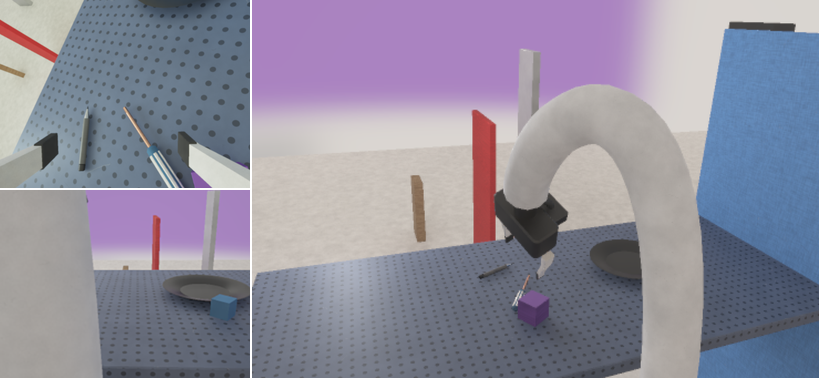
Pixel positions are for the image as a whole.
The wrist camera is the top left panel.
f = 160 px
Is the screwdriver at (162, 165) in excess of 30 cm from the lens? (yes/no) no
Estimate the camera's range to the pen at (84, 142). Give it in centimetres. about 25.4 cm
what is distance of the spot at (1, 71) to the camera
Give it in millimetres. about 2362 mm
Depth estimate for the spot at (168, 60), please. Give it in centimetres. about 23.6 cm
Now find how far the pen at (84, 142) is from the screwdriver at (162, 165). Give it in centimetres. about 12.6 cm
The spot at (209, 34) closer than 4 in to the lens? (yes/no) no
